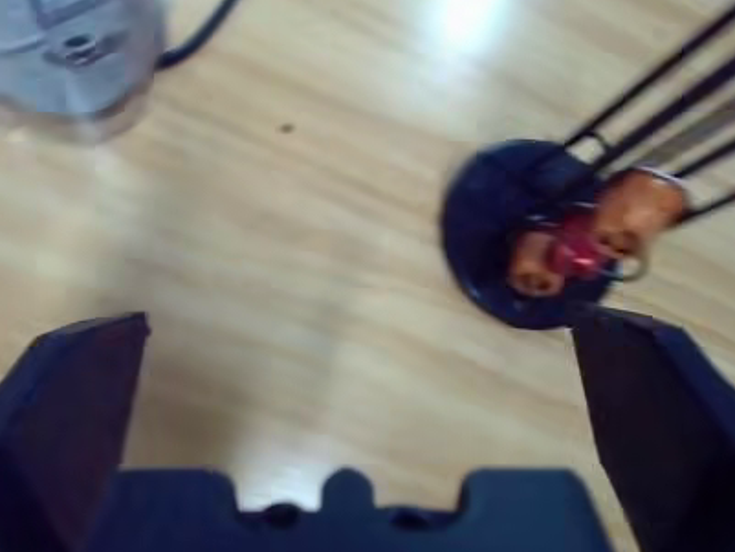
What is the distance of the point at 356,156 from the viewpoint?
30.2 centimetres

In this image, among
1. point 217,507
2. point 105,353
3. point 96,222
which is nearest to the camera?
point 217,507

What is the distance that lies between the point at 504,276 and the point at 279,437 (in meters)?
0.145

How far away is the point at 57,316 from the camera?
0.240 meters

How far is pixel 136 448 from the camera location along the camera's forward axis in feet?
0.767

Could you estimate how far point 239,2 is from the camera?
307 mm

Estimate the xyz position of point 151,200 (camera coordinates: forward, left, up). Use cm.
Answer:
(26.6, 10.5, 3.6)

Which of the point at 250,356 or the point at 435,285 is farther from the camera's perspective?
the point at 435,285

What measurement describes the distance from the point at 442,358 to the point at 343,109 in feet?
0.475

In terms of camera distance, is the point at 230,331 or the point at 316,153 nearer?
the point at 230,331

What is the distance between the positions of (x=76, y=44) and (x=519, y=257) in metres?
0.210

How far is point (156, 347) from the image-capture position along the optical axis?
24.8 cm

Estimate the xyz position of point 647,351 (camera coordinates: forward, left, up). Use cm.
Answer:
(9.2, -4.7, -1.3)

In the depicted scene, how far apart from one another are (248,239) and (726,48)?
357 mm

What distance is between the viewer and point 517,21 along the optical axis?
0.355m

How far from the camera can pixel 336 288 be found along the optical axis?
0.918 ft

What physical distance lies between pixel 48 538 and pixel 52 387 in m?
0.022

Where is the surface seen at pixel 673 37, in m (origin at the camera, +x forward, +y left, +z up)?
(0.388, -0.202, 0.156)

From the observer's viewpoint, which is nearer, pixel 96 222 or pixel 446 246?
pixel 96 222

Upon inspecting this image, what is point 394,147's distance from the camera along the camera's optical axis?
1.018 feet

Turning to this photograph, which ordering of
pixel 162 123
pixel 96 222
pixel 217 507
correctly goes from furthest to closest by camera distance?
pixel 162 123, pixel 96 222, pixel 217 507

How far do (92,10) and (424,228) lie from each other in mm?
177

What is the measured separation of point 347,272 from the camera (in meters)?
0.284
